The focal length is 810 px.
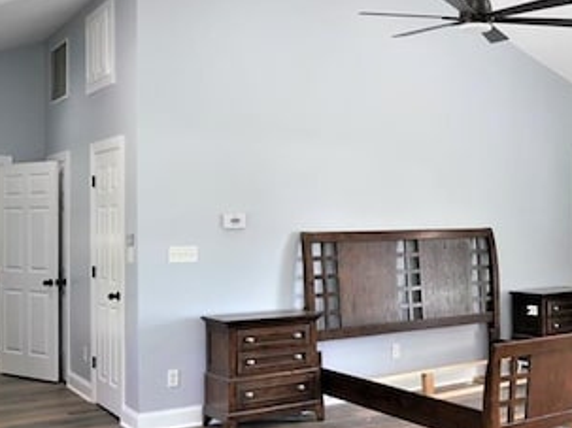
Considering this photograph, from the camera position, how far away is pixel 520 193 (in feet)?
24.4

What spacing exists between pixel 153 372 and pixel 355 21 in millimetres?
3149

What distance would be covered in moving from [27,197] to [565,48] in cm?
516

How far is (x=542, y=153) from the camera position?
24.9 feet

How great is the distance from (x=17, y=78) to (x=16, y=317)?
231 centimetres

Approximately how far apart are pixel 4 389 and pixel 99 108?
2669 mm

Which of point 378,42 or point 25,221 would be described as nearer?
point 378,42

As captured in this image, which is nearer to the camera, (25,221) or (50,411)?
(50,411)

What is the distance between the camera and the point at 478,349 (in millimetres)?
7164

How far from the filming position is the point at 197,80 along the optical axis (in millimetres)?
6003

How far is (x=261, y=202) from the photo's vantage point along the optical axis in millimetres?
6230

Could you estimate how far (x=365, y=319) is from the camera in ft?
21.2

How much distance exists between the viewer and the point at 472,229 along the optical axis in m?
7.12

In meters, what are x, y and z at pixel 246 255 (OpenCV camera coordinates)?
(-0.28, 0.31, 6.17)

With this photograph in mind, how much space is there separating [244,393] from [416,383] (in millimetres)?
1797

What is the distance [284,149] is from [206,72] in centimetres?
82

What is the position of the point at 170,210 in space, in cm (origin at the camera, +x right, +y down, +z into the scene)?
(-79, -3, 592)

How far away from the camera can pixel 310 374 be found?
586 centimetres

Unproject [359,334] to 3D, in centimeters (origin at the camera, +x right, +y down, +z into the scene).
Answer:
(59, 96, 643)

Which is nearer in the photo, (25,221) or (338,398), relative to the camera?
(338,398)

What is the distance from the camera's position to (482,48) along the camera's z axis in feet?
23.9
